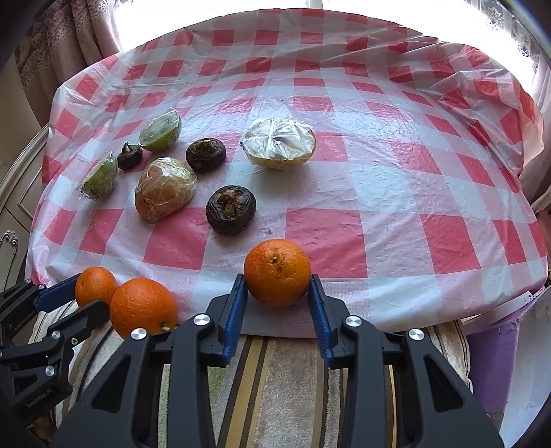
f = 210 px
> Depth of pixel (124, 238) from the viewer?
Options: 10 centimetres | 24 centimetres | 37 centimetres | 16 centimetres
16 centimetres
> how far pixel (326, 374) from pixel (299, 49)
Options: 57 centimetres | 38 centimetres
57 centimetres
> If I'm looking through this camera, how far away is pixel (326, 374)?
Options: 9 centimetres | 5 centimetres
9 centimetres
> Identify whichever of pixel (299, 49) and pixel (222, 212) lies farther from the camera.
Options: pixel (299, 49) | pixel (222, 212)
pixel (299, 49)
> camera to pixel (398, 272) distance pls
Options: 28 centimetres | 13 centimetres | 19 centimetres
13 centimetres
